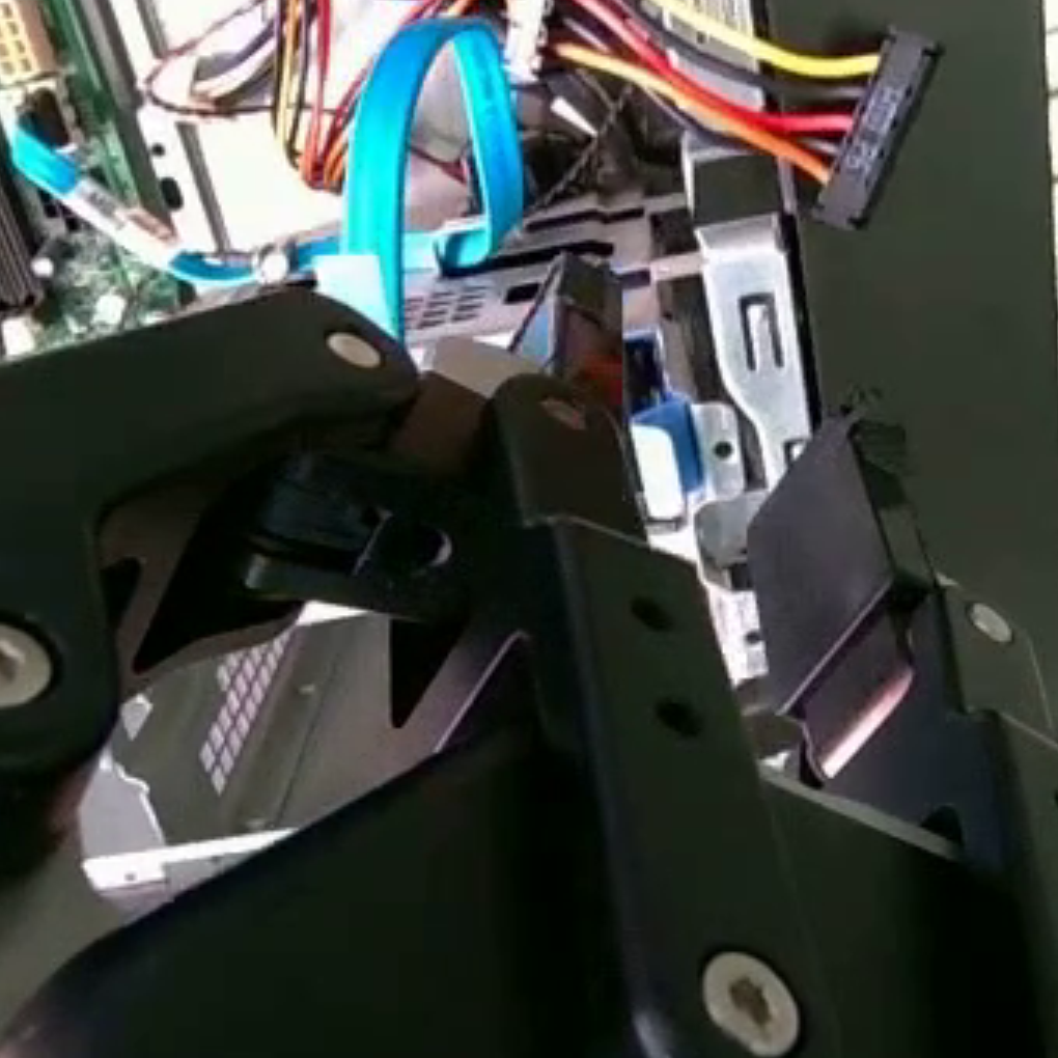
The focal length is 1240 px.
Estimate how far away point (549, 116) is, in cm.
30.6
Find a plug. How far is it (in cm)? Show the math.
Pixel: (872, 122)
Opposite edges: (838, 224), (918, 35)
Apparent size = √((918 - 838)² + (224 - 35)²) = 205 px
Physical size ≈ 2.4 cm
Distance = focal length · physical size / apparent size = 1240 · 2.4 / 205 = 14.5 cm
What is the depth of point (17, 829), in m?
0.06
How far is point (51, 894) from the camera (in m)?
0.07
